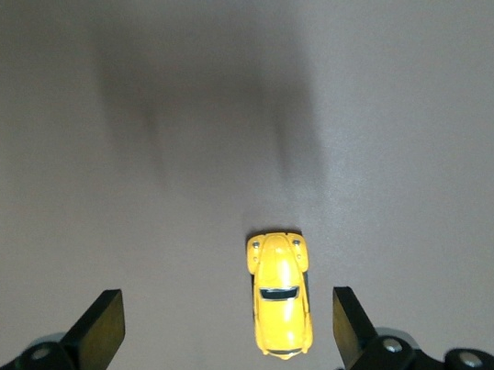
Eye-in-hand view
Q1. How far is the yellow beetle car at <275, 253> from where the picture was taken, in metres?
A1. roughly 0.24 m

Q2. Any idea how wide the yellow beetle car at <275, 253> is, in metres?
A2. roughly 0.04 m

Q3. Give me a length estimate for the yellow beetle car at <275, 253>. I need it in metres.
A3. roughly 0.09 m

